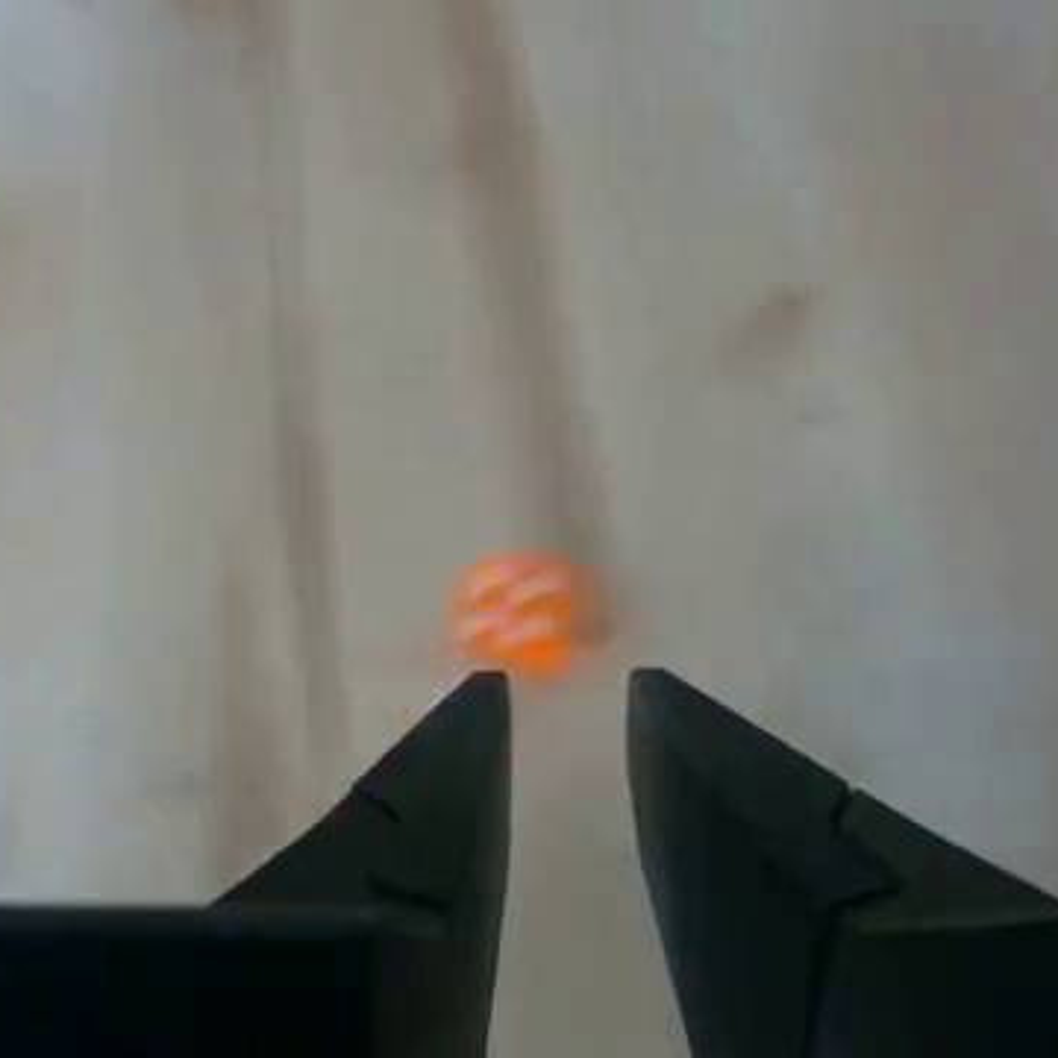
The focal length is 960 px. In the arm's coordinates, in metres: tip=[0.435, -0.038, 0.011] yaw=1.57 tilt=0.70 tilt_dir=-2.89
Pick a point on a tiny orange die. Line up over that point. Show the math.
Tiny orange die: at (521, 612)
Going straight down, the gripper lands at: (597, 732)
Gap right in the image ~ -0.010 m
Gap up in the image ~ 0.017 m
Image right, in the arm's axes = (cos(yaw), sin(yaw)) = (cos(1.57), sin(1.57)) = (0.001, 1.000)
Image up, in the arm's axes = (-sin(yaw), cos(yaw)) = (-1.000, 0.001)
Move = gap right * image right + gap up * image up = -0.010 * (0.001, 1.000) + 0.017 * (-1.000, 0.001) = (-0.017, -0.010) m
Goal = tip + move = (0.435, -0.038) + (-0.017, -0.010) = (0.418, -0.048) m
Distance to move = sqrt((-0.017)**2 + (-0.010)**2) = 0.01972 m
Already lined up (within 0.02 m)? 0.01972 < 0.02, so yes
